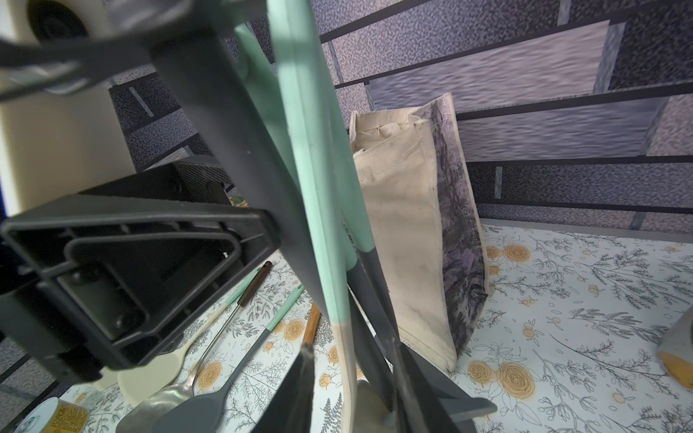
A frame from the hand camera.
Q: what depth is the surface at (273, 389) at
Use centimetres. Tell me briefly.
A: Relative to the camera, the surface at (273, 389) sits at a depth of 40.2 centimetres.
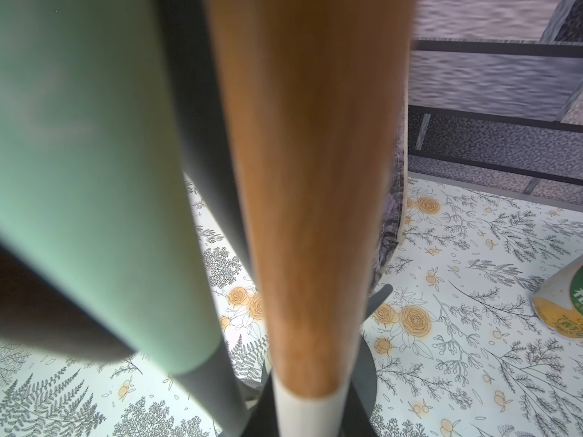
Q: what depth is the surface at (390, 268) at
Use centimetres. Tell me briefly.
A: Relative to the camera, the surface at (390, 268) sits at a depth of 37.2 centimetres.
